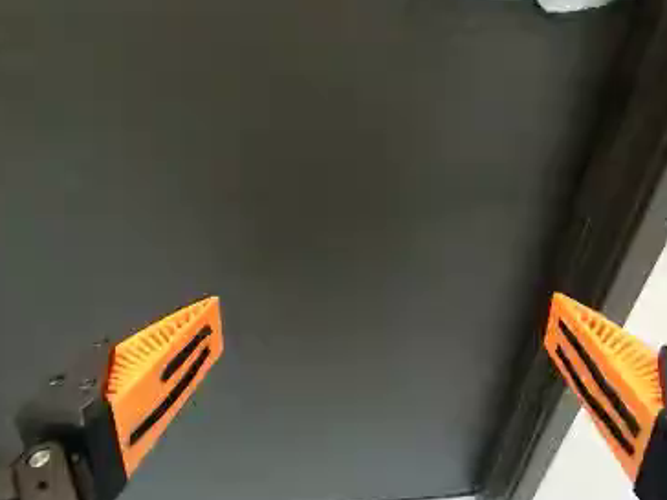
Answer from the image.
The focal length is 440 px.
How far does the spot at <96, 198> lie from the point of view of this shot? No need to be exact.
About 46cm.
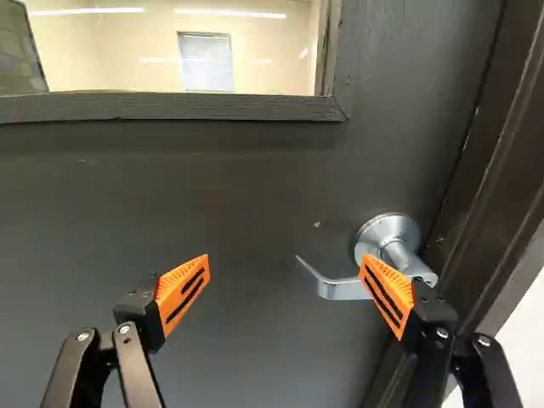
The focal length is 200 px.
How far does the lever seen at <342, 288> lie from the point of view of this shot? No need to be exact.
About 19cm.
